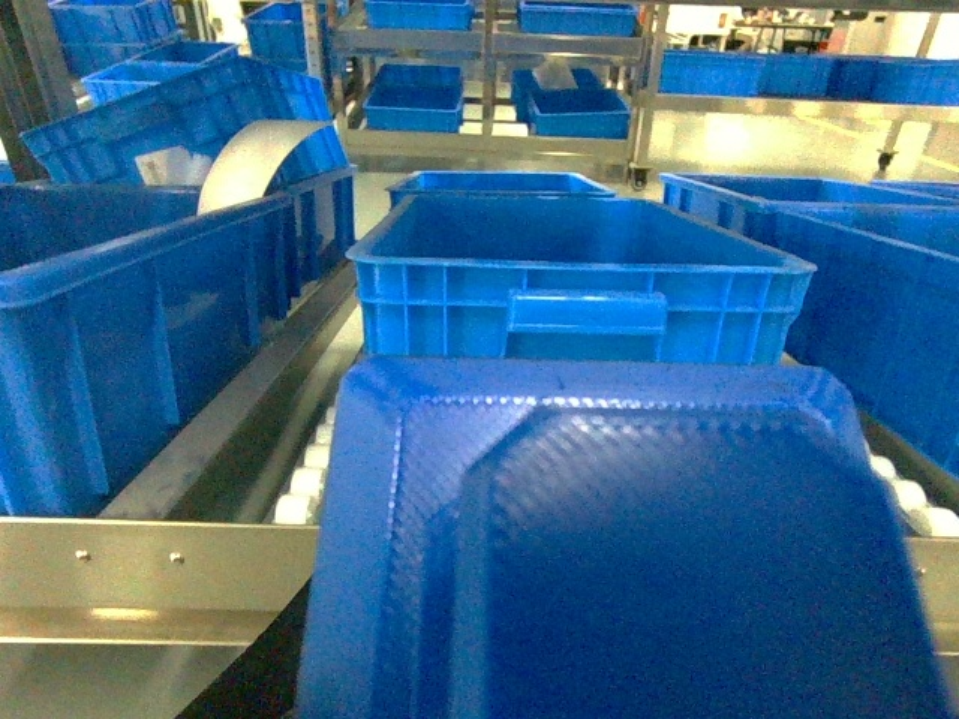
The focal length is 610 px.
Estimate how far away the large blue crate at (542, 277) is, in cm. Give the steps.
Physical size ≈ 30.8 cm
Edge pixels: (358, 273), (806, 284)
Size in pixels = √((806 - 358)² + (284 - 273)²) = 448 px
Distance = focal length · physical size / size in pixels = 610 · 30.8 / 448 = 41.9 cm
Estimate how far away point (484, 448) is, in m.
0.092
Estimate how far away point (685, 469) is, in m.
0.081
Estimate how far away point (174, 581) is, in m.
0.371
